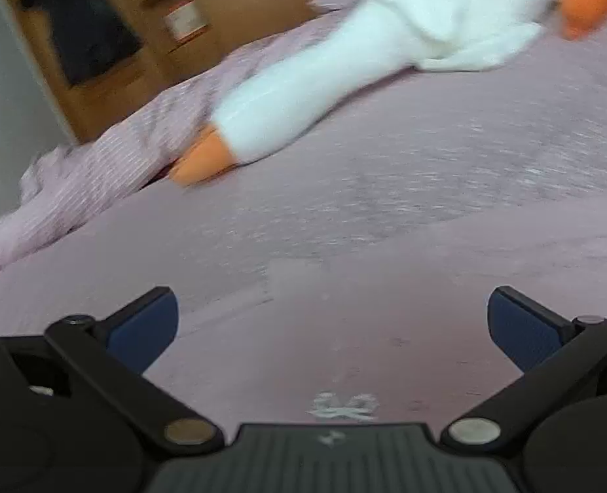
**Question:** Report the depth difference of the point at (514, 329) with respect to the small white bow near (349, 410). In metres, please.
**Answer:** -0.13 metres

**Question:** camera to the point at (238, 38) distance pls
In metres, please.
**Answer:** 2.59 metres

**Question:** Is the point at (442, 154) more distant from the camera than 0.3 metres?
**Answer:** Yes

